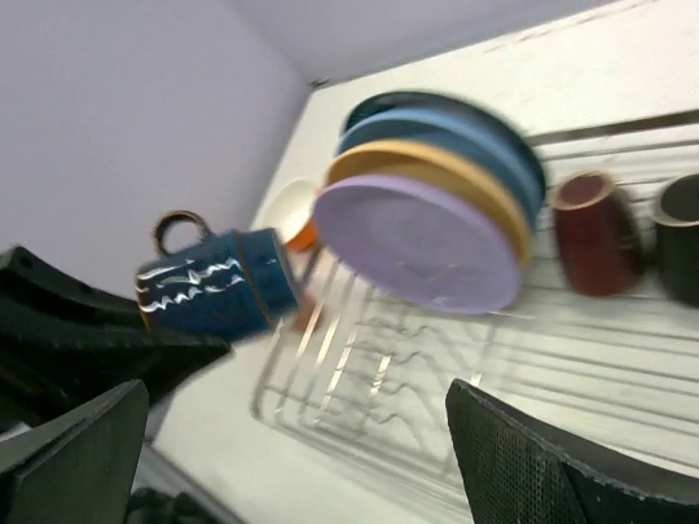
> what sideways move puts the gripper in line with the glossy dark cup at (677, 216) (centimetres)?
It's 24.2cm to the right.
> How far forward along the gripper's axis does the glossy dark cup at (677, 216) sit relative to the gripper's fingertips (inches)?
About 6.8in along the axis.
